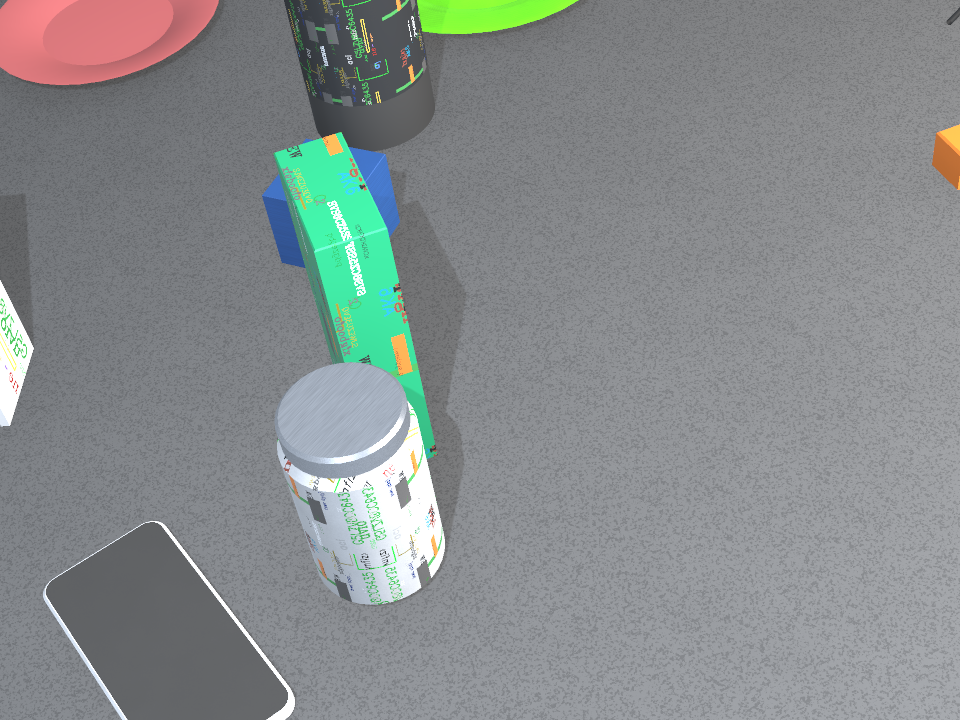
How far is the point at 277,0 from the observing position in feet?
3.905

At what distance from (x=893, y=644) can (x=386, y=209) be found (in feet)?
1.401

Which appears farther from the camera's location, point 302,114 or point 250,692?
point 302,114

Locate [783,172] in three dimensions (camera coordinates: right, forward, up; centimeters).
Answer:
(20.0, 97.5, 12.4)

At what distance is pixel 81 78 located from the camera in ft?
3.685

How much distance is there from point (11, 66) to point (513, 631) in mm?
654

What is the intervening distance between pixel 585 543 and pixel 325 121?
39.9cm

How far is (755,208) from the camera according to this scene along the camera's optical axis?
37.57 inches

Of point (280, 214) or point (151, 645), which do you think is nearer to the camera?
point (151, 645)

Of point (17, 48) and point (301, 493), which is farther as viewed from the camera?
point (17, 48)

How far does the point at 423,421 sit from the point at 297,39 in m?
0.320

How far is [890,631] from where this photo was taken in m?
0.732

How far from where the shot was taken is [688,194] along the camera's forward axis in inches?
38.24

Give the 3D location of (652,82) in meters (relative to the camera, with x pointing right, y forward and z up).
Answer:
(0.123, 1.058, 0.198)

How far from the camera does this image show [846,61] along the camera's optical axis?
1047 mm

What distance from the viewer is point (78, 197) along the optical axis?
1047 mm

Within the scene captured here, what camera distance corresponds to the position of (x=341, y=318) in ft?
2.453
